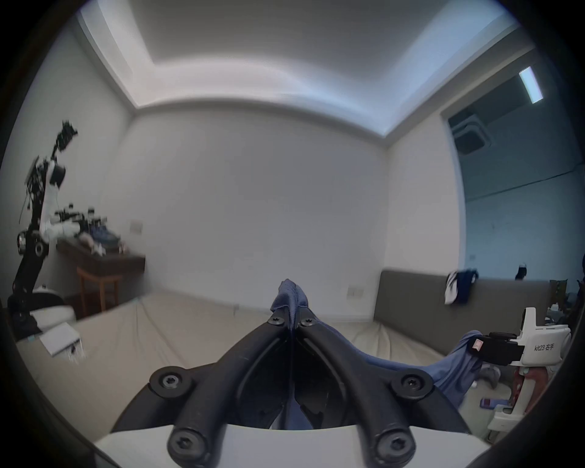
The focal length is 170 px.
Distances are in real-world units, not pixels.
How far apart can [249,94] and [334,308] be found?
2259mm

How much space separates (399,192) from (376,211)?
1.028ft

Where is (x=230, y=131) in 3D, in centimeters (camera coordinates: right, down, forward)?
(-61.3, -101.6, 143.6)

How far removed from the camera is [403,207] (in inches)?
55.18

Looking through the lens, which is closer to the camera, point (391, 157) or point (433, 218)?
point (433, 218)

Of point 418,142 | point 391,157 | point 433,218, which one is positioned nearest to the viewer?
point 433,218

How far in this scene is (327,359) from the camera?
0.060m

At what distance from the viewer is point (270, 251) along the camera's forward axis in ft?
4.687

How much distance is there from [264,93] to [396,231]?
1.951 m

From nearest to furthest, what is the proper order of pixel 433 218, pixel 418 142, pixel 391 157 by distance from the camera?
pixel 433 218 → pixel 418 142 → pixel 391 157

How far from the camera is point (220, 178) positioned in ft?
4.598

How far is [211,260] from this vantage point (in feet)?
4.417

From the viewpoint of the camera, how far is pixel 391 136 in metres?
1.496

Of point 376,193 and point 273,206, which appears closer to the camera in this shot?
point 273,206

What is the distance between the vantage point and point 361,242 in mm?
1564

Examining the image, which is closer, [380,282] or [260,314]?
[260,314]

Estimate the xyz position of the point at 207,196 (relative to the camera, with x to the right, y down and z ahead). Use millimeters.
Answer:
(-742, -333, 1375)

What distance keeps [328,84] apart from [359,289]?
2062mm

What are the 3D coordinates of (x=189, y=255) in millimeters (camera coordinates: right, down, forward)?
(-888, 178, 1317)

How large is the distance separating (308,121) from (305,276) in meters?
1.550

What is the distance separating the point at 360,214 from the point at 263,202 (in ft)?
3.013

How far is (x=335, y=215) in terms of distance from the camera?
1540 millimetres

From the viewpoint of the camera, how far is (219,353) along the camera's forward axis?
0.644 metres
